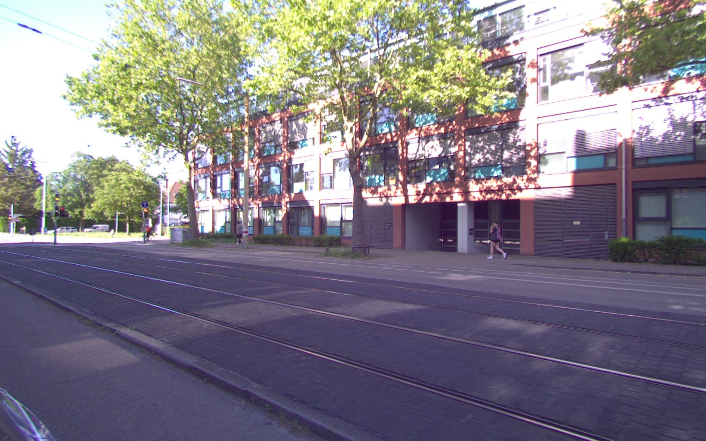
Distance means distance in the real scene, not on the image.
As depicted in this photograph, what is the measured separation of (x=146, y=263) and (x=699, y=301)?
15879 mm

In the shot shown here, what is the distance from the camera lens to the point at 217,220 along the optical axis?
1547 inches

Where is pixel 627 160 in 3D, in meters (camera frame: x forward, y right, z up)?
(16.82, 11.27, 2.41)

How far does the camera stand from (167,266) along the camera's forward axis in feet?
45.7

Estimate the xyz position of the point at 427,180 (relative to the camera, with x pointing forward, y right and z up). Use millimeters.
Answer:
(23546, 4266, 2244)

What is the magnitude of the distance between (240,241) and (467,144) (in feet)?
65.5

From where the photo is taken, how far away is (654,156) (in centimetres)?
1639

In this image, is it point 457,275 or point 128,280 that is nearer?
point 128,280

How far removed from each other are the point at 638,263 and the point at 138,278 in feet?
52.8

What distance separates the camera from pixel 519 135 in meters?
20.0

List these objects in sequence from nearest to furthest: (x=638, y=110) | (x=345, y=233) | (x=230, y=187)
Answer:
1. (x=638, y=110)
2. (x=345, y=233)
3. (x=230, y=187)

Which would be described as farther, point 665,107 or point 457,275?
point 665,107

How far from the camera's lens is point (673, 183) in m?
15.9

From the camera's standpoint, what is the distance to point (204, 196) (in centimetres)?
4084

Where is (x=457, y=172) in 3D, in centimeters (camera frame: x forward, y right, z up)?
(2199, 558, 250)

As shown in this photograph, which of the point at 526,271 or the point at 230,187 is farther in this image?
the point at 230,187

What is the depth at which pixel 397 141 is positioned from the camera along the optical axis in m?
24.9

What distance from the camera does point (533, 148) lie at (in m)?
19.3

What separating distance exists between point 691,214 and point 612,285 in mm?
8762

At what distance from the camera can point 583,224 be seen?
18.0 metres

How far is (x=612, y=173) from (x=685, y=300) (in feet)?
35.8

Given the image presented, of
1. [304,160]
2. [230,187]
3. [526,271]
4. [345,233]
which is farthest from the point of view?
[230,187]

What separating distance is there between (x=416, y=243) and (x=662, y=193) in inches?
506
